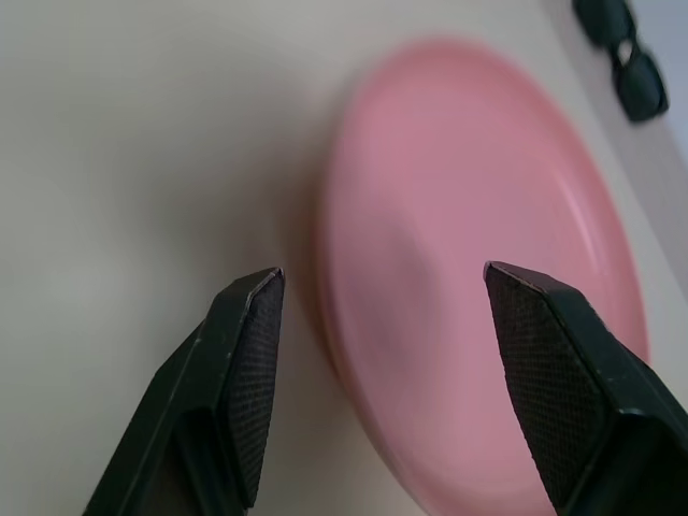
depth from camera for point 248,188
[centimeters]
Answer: 12.9
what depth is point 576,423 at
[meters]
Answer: 0.064
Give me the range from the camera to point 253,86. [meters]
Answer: 0.142
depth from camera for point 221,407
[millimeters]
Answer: 61
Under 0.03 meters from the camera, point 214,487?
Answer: No
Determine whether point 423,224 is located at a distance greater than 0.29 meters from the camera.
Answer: No
